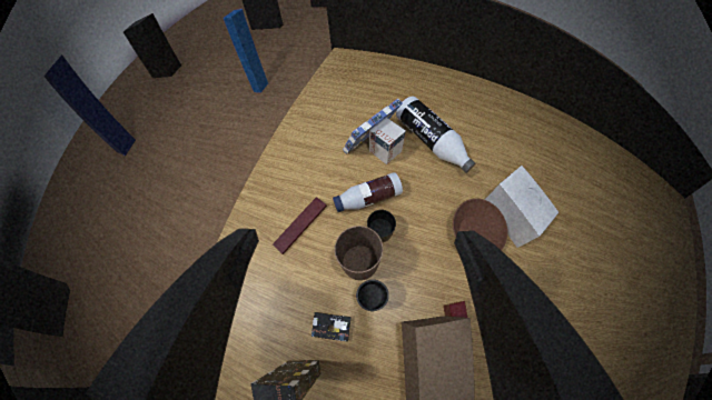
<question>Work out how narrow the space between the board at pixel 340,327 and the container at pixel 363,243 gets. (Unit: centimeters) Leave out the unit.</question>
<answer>6.5</answer>
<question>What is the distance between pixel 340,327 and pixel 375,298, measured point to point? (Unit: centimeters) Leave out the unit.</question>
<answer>7.6</answer>
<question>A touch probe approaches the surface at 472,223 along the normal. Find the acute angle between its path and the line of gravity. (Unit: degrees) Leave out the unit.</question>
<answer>0</answer>
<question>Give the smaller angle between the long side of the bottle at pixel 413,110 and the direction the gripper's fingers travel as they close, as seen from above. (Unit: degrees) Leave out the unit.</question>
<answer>55</answer>
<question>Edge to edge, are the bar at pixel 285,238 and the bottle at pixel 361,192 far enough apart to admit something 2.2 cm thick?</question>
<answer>nope</answer>
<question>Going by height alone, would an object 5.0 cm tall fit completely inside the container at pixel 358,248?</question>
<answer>yep</answer>
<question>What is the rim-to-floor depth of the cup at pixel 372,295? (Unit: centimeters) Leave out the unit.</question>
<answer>5.0</answer>
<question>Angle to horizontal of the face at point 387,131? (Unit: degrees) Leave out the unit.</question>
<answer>0</answer>
